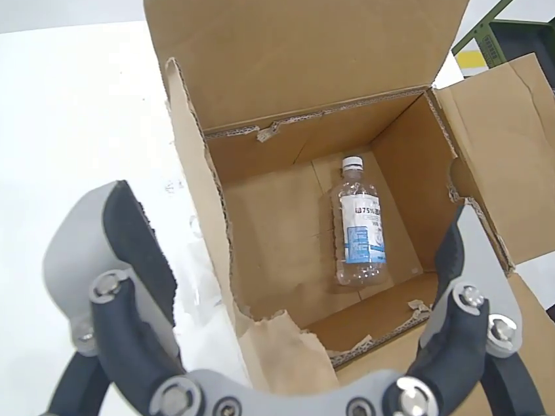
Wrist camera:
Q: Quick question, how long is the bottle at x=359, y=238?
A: approximately 17.2 centimeters
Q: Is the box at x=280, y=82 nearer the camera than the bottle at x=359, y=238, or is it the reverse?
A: the box
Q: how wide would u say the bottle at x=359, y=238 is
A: approximately 5.8 centimeters
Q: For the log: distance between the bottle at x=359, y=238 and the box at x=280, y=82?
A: approximately 20.7 centimeters
